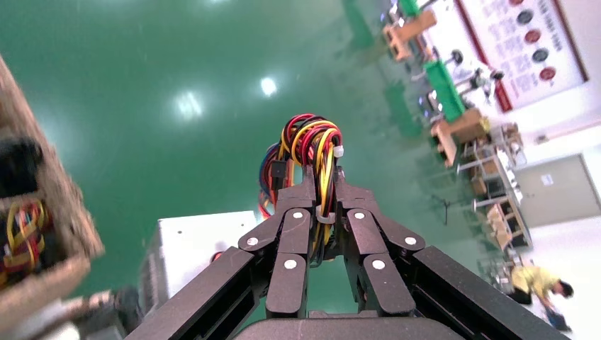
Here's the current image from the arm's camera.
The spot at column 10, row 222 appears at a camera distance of 29.8 centimetres.
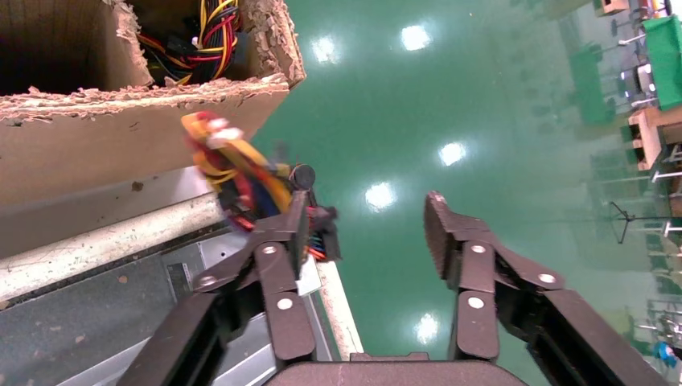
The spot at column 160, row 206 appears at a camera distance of 42.9 centimetres.
